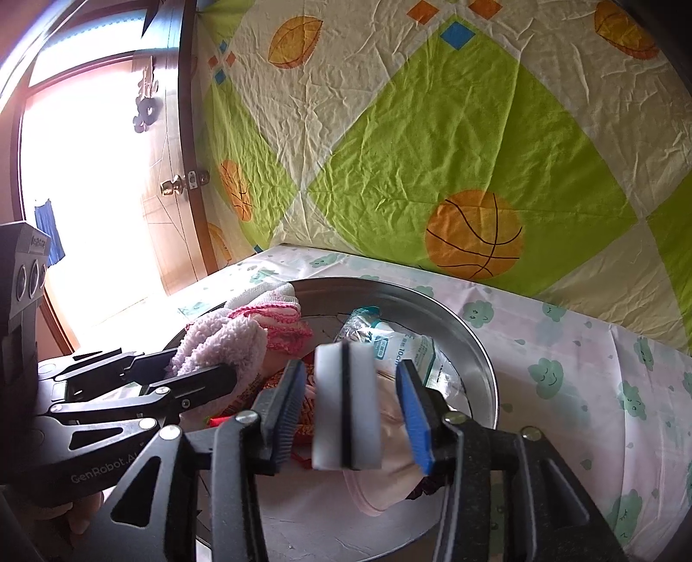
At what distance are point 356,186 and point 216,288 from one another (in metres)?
0.307

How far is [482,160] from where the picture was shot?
0.892ft

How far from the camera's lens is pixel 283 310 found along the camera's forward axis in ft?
0.687

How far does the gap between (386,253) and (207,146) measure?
0.590 meters

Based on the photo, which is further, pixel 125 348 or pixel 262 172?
pixel 262 172

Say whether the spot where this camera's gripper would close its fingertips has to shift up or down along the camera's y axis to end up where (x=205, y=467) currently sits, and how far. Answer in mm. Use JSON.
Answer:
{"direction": "down", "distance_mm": 17}

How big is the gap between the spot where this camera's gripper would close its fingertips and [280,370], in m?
0.097

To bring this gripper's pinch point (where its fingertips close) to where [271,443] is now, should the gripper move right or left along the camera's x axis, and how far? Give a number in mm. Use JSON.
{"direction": "left", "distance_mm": 25}

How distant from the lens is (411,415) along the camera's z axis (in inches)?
3.68

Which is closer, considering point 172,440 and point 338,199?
point 172,440

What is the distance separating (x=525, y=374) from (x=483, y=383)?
112mm

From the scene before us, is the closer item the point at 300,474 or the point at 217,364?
the point at 217,364

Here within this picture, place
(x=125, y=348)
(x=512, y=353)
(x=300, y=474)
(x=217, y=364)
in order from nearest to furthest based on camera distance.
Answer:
(x=217, y=364), (x=300, y=474), (x=512, y=353), (x=125, y=348)

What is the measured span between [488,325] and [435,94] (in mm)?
309

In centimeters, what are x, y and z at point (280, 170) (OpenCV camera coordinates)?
(-13.8, -25.6, 48.0)

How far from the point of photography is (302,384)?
0.112 metres

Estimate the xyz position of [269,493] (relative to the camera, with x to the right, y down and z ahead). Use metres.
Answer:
(-0.055, 0.136, 0.142)

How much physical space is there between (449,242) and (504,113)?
0.206m

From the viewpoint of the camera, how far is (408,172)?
342 mm

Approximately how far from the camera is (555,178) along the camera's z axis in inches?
8.83

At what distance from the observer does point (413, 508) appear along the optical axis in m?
0.128

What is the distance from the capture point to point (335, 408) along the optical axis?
3.96 inches

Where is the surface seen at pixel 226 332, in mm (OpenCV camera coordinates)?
(-73, 21, 145)

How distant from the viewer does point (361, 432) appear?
0.307ft

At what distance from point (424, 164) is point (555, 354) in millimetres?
298

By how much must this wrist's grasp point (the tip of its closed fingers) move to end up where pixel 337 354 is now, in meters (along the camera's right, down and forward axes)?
(-0.006, -0.011, -0.013)

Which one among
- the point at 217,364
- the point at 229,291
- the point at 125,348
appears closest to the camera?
the point at 217,364
